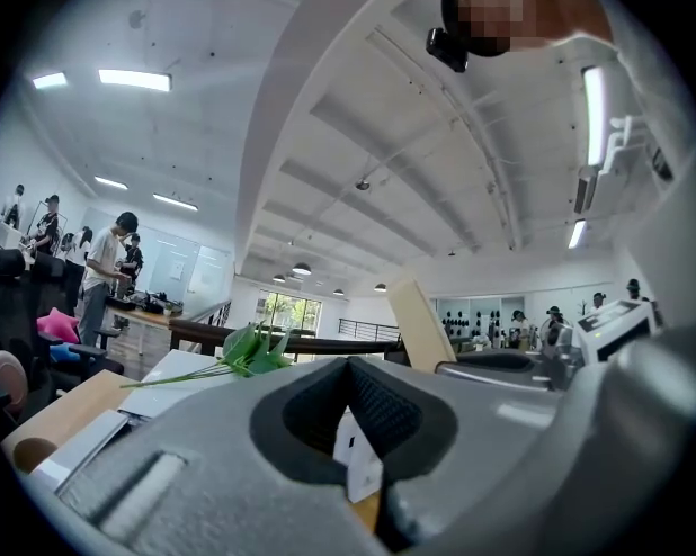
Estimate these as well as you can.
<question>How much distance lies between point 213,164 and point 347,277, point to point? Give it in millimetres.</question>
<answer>Around 5481 millimetres.</answer>
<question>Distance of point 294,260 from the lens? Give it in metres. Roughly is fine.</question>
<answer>5.88 metres from the camera.</answer>
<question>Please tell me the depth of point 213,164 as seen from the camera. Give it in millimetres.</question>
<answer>Around 2442 millimetres.</answer>
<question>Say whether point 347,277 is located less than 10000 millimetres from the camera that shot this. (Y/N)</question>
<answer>Y</answer>
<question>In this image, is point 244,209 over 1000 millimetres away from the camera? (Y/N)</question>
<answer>Y</answer>
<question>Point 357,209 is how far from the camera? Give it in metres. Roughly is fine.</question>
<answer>About 3.50 metres from the camera.</answer>
